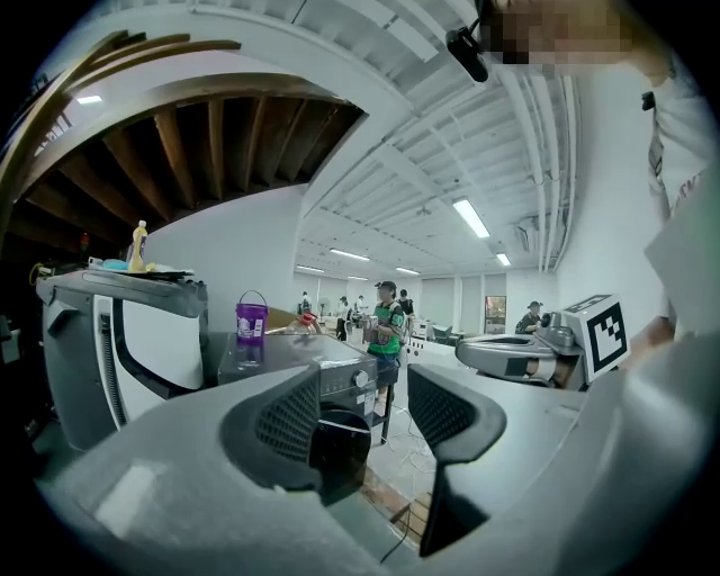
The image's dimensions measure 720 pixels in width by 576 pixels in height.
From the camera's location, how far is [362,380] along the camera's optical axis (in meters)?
0.632

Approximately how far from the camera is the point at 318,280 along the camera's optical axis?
5841mm

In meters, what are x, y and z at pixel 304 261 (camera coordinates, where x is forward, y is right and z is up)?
(5.281, -1.843, 0.731)

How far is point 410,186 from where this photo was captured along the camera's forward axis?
2.017m

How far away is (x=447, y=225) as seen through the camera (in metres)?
2.855

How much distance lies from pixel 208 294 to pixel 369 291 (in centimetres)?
441.7

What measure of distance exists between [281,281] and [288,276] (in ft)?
0.344

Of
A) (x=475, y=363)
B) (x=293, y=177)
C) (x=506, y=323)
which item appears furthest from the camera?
(x=506, y=323)

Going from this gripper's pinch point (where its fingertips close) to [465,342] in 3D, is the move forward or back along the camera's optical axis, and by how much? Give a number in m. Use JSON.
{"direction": "forward", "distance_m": 0.063}

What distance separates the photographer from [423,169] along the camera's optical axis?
1691 mm

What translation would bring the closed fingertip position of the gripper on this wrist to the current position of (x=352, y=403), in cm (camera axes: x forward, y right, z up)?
(49.2, -4.4, -42.7)

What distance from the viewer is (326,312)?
17.490ft

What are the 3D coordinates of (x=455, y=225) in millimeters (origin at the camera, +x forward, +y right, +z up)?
(2796, 1708, 1076)

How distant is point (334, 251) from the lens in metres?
4.465

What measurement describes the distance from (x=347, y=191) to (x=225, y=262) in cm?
182.1

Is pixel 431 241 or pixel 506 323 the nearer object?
pixel 431 241

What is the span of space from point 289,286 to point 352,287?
373.5 cm

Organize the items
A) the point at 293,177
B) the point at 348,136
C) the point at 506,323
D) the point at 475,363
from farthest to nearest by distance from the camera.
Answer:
the point at 506,323
the point at 293,177
the point at 348,136
the point at 475,363

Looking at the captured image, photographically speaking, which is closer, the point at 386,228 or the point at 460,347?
the point at 460,347

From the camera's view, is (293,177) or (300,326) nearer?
(300,326)

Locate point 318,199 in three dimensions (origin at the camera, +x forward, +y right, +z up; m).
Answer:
(2.116, -0.575, 1.141)

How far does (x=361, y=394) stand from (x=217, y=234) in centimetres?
187.1

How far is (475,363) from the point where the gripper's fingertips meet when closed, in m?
0.127

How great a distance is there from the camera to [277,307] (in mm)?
1792

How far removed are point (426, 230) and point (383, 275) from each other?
2.821 meters

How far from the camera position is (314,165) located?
170.2 cm

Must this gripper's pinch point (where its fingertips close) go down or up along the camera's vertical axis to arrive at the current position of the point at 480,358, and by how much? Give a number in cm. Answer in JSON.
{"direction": "down", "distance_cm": 2.5}
